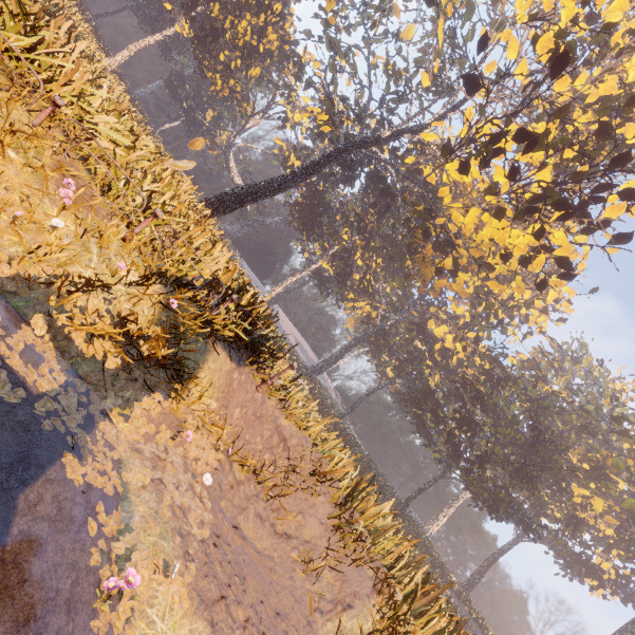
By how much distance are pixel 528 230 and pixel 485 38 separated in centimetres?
830

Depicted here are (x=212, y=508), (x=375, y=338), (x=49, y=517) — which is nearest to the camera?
(x=49, y=517)

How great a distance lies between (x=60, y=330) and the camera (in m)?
4.27

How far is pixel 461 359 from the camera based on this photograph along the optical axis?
4192 cm

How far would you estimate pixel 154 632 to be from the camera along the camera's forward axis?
314cm

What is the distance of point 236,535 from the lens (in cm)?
548

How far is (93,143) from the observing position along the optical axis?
6.30m

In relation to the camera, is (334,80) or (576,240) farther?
(334,80)

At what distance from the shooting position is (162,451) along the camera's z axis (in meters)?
5.04

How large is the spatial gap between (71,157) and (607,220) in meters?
18.7

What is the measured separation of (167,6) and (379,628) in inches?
1878

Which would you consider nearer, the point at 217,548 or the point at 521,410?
the point at 217,548

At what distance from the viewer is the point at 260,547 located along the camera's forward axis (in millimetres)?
6109

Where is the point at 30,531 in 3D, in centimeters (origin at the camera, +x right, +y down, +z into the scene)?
(-224, 167, 266)

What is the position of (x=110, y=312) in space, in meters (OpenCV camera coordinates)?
(-2.97, -0.08, 4.87)

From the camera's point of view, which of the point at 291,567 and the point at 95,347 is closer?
the point at 95,347

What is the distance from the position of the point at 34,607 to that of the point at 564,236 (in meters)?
18.9

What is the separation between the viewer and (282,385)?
26.8 ft

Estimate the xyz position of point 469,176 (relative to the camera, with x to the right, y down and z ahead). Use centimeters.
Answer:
(754, -696, 1664)

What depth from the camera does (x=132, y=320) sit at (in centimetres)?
483

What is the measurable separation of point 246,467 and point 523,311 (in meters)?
42.5

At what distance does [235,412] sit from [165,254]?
11.7 ft

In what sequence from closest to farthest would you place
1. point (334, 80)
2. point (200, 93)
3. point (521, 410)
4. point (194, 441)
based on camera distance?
point (194, 441) → point (334, 80) → point (521, 410) → point (200, 93)
